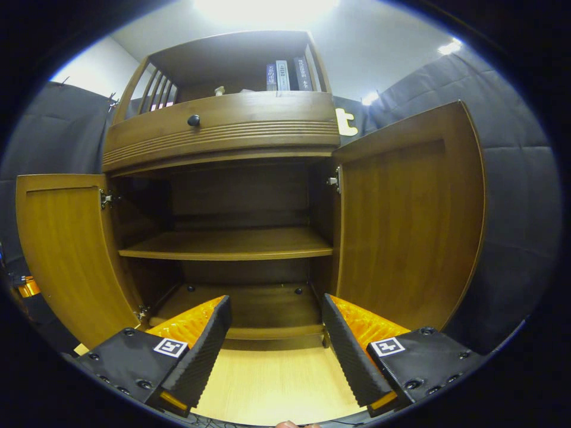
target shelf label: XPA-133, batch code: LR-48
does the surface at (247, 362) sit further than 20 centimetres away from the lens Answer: yes
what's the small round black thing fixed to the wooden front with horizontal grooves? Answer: It's a drawer knob.
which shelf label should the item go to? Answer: It should go to the shelf labelled XPA-133.
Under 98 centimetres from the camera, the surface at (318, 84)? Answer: yes
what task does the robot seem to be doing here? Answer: It seems to be working at a wooden cabinet, perhaps opening or closing its doors.
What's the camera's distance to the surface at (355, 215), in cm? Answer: around 30.4 centimetres
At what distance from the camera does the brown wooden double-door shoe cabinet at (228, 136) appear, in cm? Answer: around 31.6 centimetres
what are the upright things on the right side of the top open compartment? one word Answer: Books
